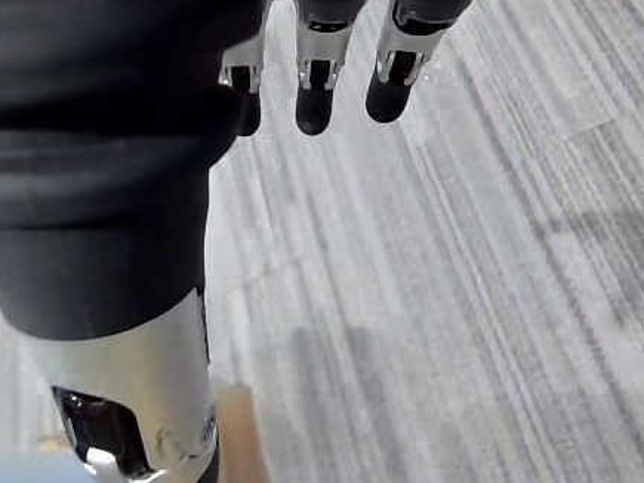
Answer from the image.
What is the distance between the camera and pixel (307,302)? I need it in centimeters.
It's roughly 70.4 centimeters from the lens.
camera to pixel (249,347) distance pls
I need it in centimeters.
It's roughly 75.1 centimeters from the lens.
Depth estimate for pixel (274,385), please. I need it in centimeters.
Around 71.5 centimeters.
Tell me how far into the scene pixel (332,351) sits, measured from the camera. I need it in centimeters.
67.1 centimeters from the camera.
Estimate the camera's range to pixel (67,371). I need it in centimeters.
Depth: 5.7 centimeters.
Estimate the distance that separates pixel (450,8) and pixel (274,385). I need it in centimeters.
Looks like 68.4 centimeters.
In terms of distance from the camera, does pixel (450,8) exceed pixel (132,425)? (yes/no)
yes
